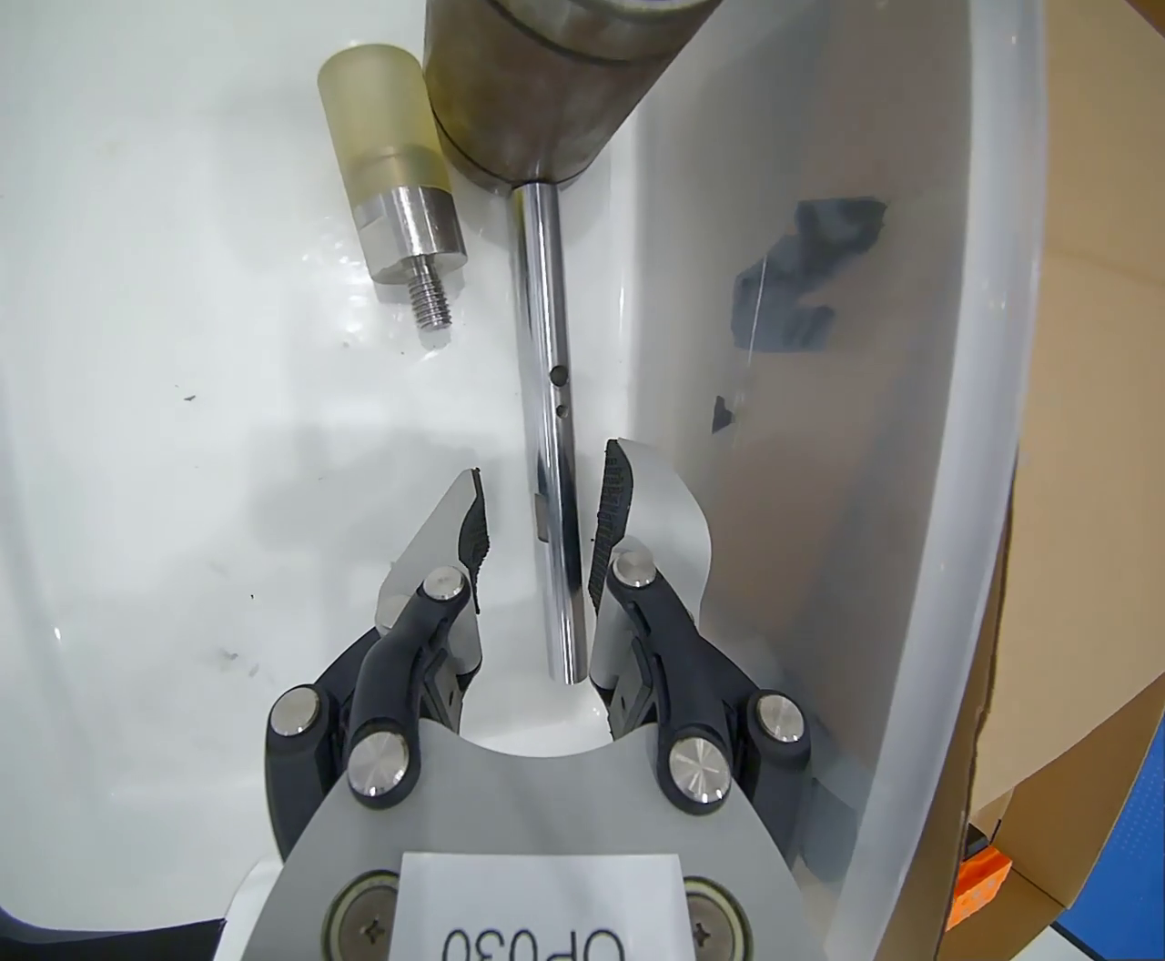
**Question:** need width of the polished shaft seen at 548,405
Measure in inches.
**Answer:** 0.5

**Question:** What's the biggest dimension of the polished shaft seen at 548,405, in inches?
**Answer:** 5.9

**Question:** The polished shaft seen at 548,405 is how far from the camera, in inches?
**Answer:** 5.0

